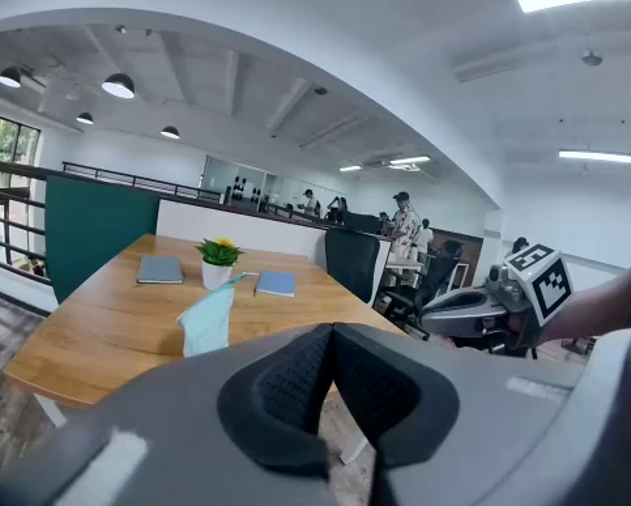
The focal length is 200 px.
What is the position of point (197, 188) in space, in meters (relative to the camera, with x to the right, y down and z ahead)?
(-3.220, -1.643, 4.803)

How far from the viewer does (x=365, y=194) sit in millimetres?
5335

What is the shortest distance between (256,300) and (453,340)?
1.921ft

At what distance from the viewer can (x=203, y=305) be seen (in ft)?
1.177

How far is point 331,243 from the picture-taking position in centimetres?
133.5

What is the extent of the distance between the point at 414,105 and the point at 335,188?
12.807 feet

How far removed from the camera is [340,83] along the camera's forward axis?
1202 mm

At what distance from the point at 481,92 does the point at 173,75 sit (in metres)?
5.581

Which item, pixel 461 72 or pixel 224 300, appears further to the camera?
pixel 461 72

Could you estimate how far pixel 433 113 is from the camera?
5.353 ft

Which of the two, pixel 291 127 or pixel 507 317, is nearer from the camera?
pixel 507 317

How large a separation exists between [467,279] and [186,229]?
16.485 ft

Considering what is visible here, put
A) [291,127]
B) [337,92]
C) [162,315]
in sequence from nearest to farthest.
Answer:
[162,315] < [337,92] < [291,127]

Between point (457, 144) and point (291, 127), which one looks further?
point (291, 127)

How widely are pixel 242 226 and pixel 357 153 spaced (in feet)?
16.476

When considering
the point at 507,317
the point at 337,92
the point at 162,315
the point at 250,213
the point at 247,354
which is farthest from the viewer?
the point at 337,92

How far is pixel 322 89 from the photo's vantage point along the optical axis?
2227mm

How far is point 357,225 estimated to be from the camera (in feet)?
4.618

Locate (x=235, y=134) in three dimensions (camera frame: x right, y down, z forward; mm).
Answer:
(-2248, -3168, 4643)

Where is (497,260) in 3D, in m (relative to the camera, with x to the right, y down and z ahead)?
(3.653, 0.283, 3.103)

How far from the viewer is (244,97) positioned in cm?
372.6

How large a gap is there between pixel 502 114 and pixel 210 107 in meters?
6.188

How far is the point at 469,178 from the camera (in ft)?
7.365
